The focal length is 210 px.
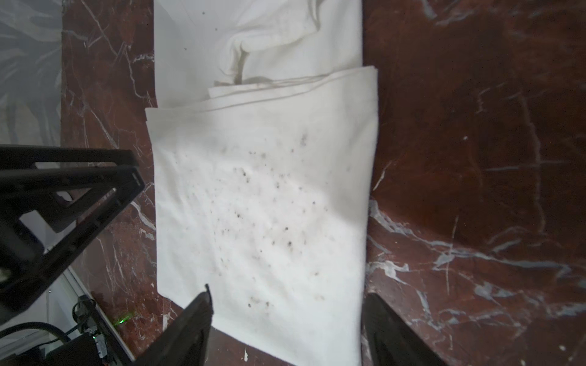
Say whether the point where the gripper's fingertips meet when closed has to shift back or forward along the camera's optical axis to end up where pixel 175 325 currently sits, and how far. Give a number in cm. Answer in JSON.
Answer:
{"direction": "back", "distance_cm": 2.1}

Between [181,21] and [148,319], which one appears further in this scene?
[148,319]

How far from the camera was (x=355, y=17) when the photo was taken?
130 mm

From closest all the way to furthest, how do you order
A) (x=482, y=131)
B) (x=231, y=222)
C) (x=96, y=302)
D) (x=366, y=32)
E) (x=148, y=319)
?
(x=482, y=131)
(x=366, y=32)
(x=231, y=222)
(x=148, y=319)
(x=96, y=302)

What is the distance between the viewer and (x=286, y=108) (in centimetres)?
15.3

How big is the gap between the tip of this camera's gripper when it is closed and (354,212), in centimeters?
7.2

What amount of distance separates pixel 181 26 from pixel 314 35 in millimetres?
141

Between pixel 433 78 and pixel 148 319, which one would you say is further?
pixel 148 319

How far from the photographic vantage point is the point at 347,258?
0.14 m

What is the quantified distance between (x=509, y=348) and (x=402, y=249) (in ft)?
0.22

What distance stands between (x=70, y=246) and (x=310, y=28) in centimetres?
18.3

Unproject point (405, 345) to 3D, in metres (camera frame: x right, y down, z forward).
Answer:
(0.037, 0.046, 0.063)

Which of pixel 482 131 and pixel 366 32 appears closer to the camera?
pixel 482 131

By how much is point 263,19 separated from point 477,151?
156 mm

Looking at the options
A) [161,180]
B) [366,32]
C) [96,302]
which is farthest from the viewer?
[96,302]

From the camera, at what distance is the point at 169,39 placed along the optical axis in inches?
8.22

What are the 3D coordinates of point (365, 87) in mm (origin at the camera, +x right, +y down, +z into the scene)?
(48, -55, 125)

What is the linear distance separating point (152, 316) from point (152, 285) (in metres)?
0.04

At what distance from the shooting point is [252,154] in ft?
0.56

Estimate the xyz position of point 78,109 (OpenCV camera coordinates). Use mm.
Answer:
(-358, -123, 356)

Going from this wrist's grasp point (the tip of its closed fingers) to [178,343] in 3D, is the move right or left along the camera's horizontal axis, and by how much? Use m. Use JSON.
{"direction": "left", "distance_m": 0.034}

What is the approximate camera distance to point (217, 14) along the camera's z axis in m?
0.18

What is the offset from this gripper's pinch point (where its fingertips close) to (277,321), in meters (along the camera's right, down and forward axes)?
(-0.006, 0.057, 0.079)

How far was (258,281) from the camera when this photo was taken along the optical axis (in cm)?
17.9

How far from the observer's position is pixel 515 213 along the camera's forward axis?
107mm

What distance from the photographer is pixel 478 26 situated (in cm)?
10.7

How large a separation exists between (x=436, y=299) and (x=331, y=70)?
0.15 meters
